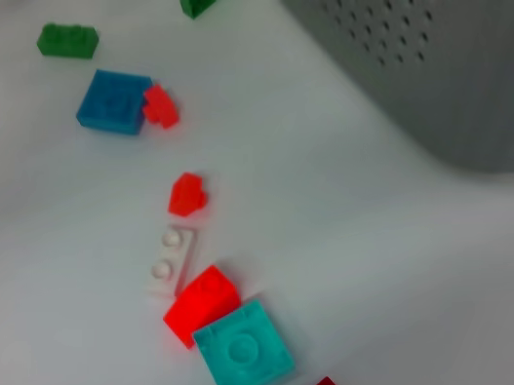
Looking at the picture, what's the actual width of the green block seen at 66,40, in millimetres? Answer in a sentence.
The span of the green block seen at 66,40 from edge to edge is 18 mm.
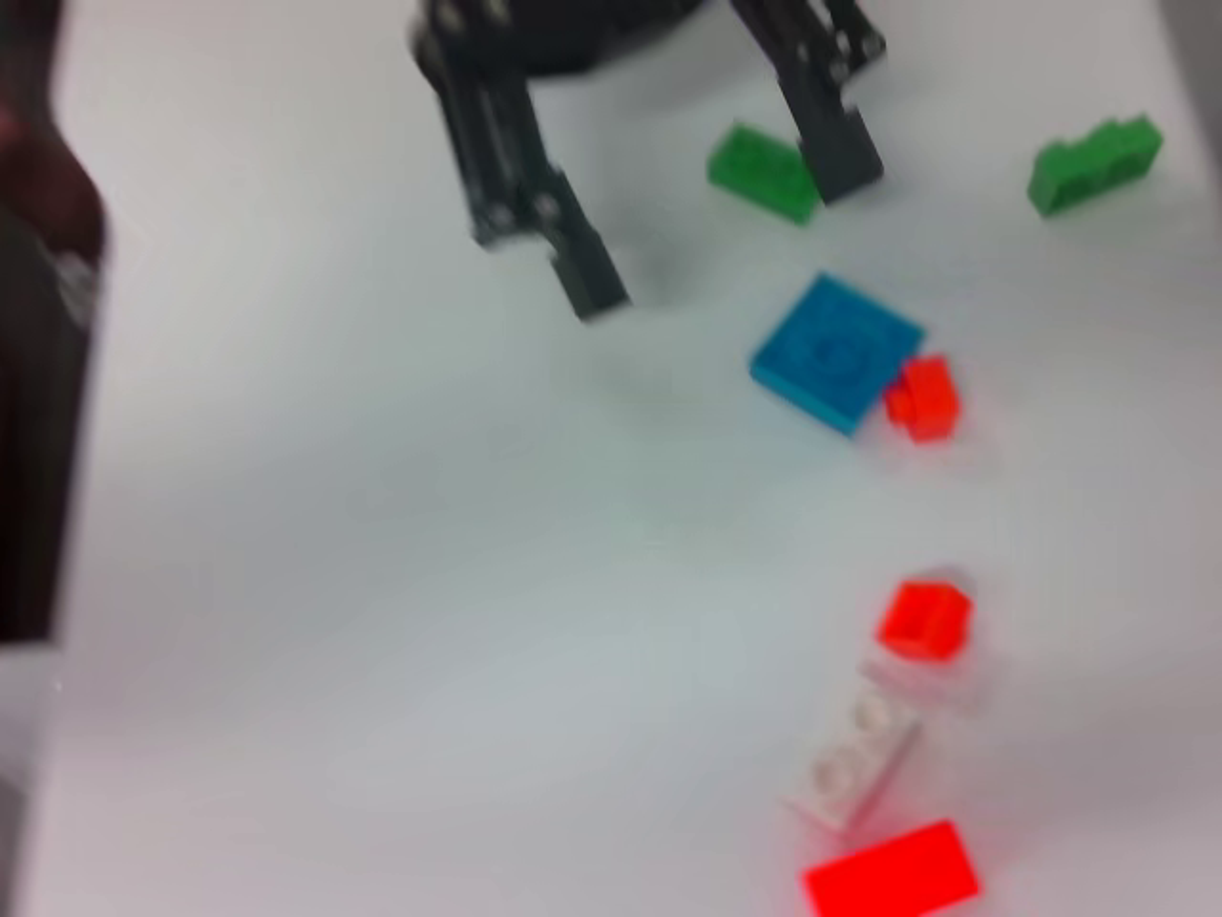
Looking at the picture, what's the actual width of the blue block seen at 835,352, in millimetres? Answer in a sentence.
The span of the blue block seen at 835,352 from edge to edge is 30 mm.
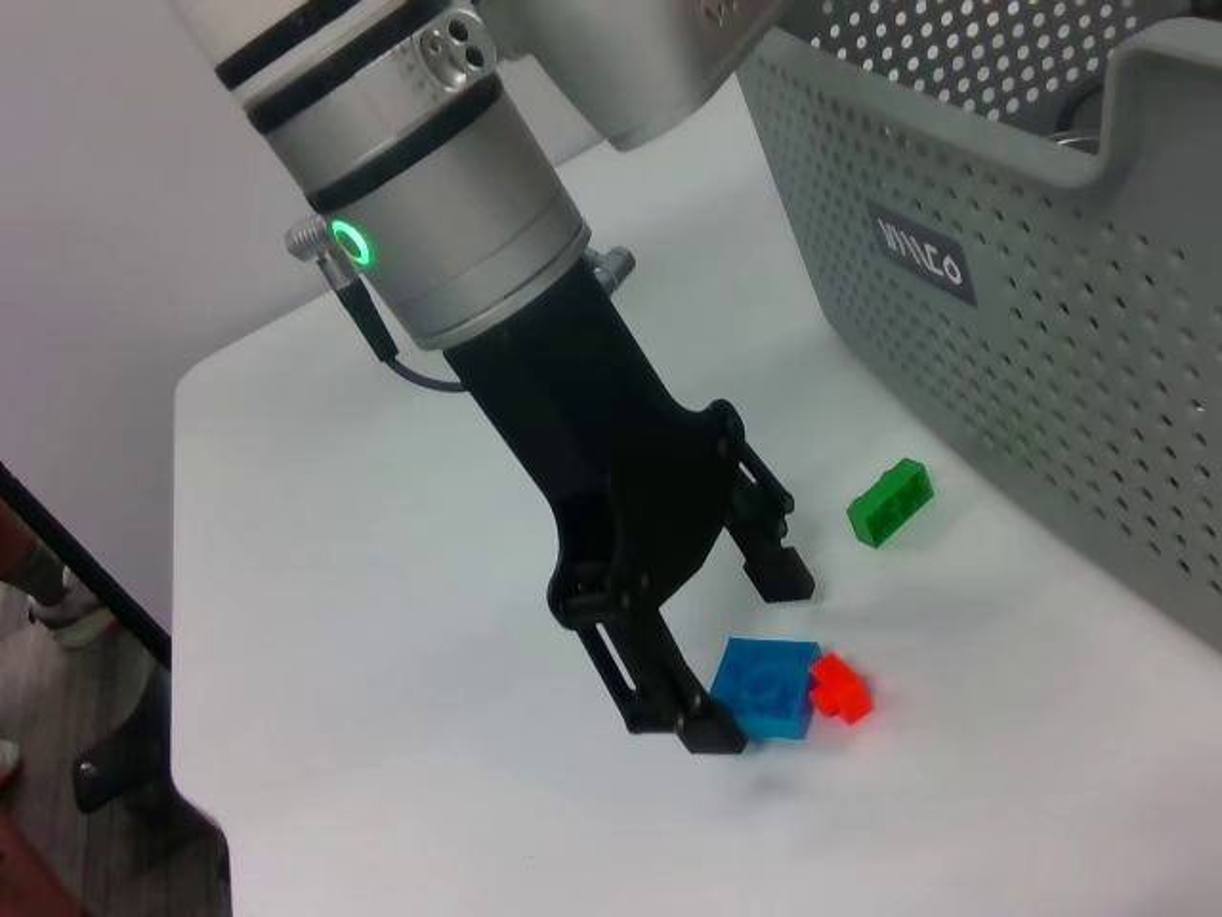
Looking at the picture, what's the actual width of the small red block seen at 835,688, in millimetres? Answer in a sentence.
The span of the small red block seen at 835,688 from edge to edge is 22 mm.
